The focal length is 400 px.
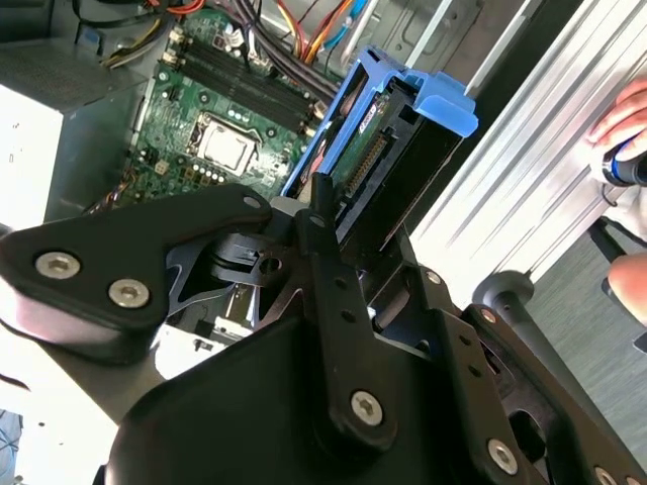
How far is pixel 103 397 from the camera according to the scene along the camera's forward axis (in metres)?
0.061

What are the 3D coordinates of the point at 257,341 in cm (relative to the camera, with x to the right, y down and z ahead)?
(-1.2, 1.9, 7.6)

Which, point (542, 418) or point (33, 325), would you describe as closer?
point (33, 325)

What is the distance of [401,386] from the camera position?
8.1 cm

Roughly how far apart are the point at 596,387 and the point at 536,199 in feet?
6.224

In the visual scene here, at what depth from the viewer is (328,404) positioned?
0.205ft

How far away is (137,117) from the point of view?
0.421m

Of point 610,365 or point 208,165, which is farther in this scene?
point 610,365

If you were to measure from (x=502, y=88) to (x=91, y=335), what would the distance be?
0.260 meters

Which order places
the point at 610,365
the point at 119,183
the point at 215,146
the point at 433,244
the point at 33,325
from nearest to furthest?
the point at 33,325, the point at 215,146, the point at 119,183, the point at 433,244, the point at 610,365

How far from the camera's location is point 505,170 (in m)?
0.453

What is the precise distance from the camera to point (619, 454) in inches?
3.34

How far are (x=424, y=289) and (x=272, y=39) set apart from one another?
28.0cm

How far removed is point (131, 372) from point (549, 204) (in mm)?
511

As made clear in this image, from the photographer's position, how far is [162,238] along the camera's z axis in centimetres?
8.2

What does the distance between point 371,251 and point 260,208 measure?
47 mm

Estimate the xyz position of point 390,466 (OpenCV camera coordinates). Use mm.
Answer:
(11, 37, 65)

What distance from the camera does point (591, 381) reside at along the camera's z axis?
1.851 m

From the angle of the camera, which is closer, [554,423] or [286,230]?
[554,423]

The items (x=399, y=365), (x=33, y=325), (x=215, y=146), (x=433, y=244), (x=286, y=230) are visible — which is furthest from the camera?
(x=433, y=244)

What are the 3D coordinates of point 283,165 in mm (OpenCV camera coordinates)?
(-42, -81, 431)

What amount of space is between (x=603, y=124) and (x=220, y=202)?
1.493ft

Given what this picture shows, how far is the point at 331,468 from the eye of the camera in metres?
0.061
